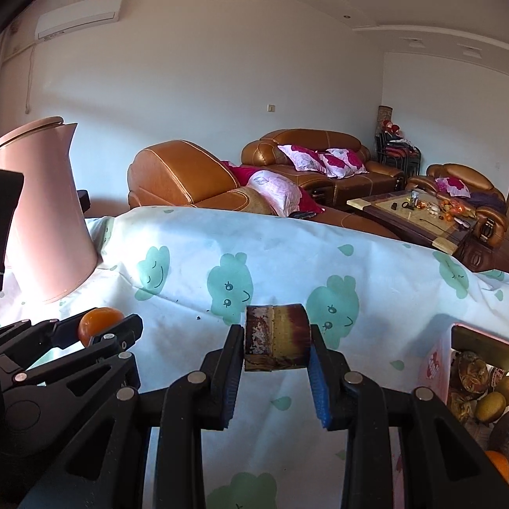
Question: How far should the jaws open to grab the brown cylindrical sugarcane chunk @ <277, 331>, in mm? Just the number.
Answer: 29

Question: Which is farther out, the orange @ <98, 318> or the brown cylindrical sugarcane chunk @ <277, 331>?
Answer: orange

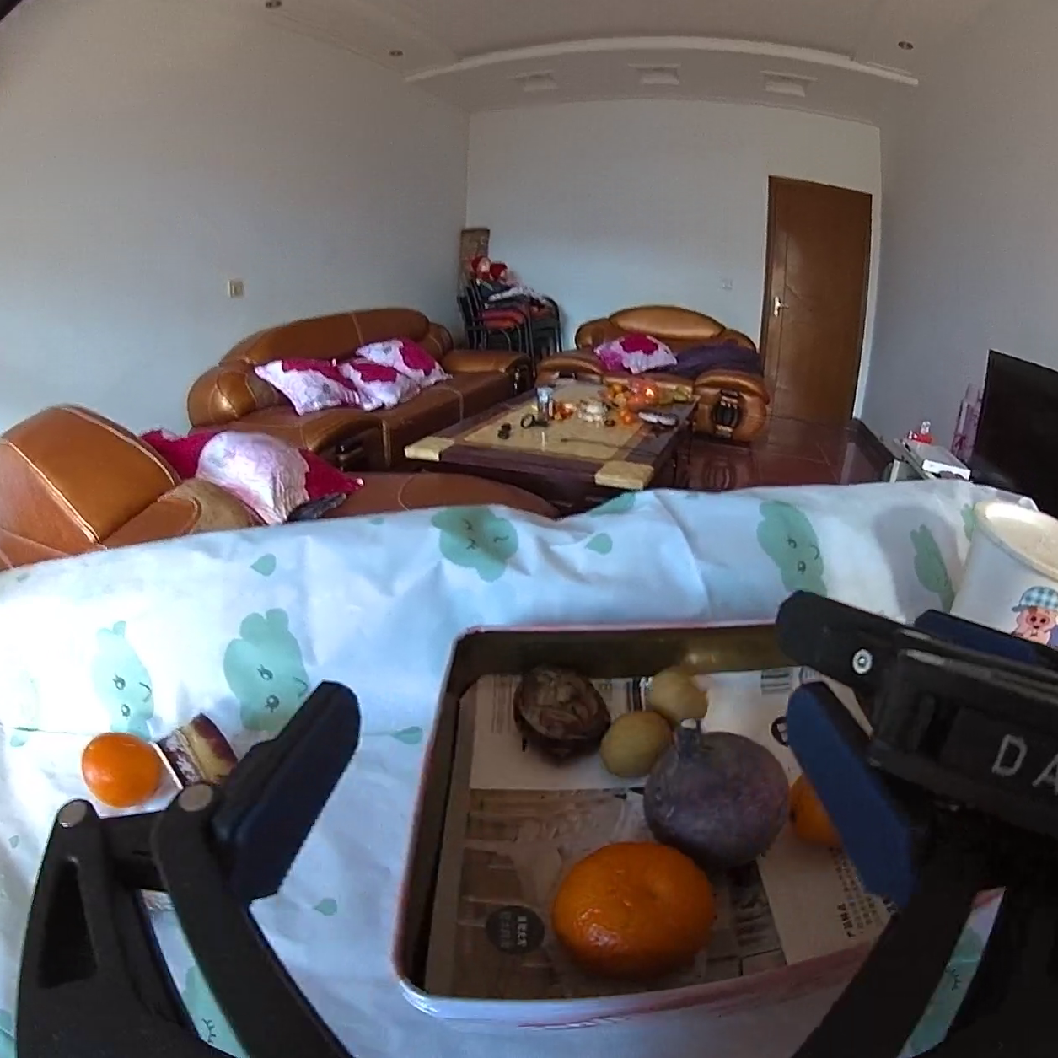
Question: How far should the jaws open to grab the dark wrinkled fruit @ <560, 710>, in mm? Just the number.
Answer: 39

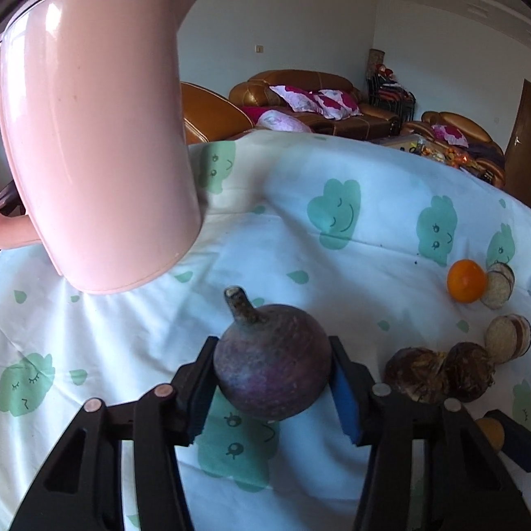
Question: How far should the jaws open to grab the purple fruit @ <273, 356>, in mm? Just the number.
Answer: 44

